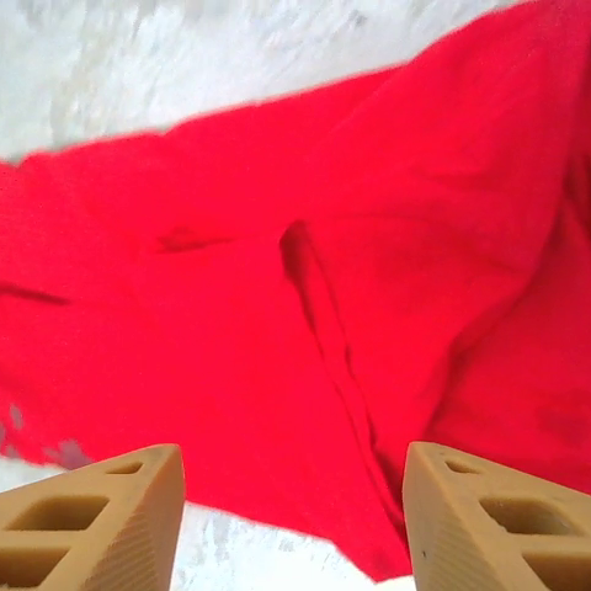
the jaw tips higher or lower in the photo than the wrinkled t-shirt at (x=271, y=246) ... Lower.
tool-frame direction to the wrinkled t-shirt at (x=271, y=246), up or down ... Down.
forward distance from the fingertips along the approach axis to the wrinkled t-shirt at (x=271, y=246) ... 170 mm.
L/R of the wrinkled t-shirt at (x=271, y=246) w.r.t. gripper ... Left.
